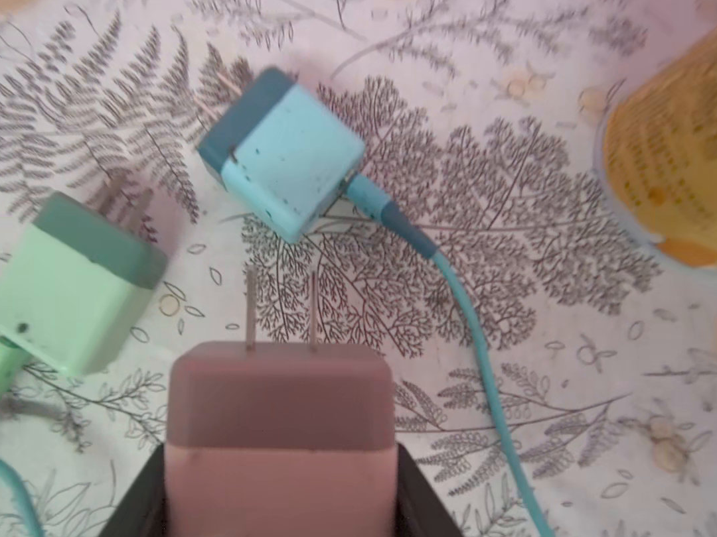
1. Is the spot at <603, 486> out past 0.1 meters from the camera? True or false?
true
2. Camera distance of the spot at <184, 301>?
15.8 centimeters
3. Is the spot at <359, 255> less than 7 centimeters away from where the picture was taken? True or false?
false
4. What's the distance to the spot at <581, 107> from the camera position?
19.2 centimeters
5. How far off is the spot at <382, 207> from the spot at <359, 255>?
2.4 centimeters
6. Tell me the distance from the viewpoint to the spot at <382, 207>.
15.3 centimeters
